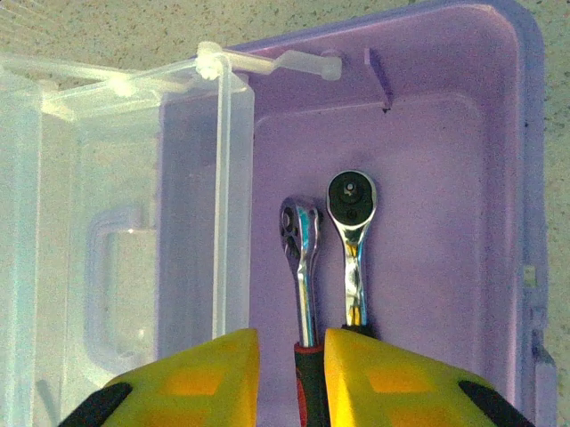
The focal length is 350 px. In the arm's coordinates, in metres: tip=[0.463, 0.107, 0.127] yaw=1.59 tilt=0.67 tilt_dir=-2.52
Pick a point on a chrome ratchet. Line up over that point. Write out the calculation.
Chrome ratchet: at (351, 245)
Going straight down, the gripper lands at: (373, 292)
Error right in the image: about -0.007 m
Error up in the image: about 0.026 m
Image right, in the arm's axes = (cos(yaw), sin(yaw)) = (cos(1.59), sin(1.59)) = (-0.019, 1.000)
Image up, in the arm's axes = (-sin(yaw), cos(yaw)) = (-1.000, -0.019)
Move = error right * image right + error up * image up = -0.007 * (-0.019, 1.000) + 0.026 * (-1.000, -0.019) = (-0.026, -0.007) m
Goal = tip + move = (0.463, 0.107) + (-0.026, -0.007) = (0.437, 0.100) m
Length of the move = sqrt((-0.026)^2 + (-0.007)^2) = 0.027 m
Lined up to begin with (within 0.02 m)? 0.027 >= 0.02, so no
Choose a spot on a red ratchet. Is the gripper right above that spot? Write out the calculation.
Red ratchet: at (300, 240)
Going straight down, the gripper lands at: (373, 292)
Error right in the image: about -0.033 m
Error up in the image: about 0.029 m
Image right, in the arm's axes = (cos(yaw), sin(yaw)) = (cos(1.59), sin(1.59)) = (-0.019, 1.000)
Image up, in the arm's axes = (-sin(yaw), cos(yaw)) = (-1.000, -0.019)
Move = error right * image right + error up * image up = -0.033 * (-0.019, 1.000) + 0.029 * (-1.000, -0.019) = (-0.028, -0.034) m
Goal = tip + move = (0.463, 0.107) + (-0.028, -0.034) = (0.435, 0.073) m
Length of the move = sqrt((-0.028)^2 + (-0.034)^2) = 0.044 m
Lined up (within 0.02 m)? 0.044 >= 0.02, so no
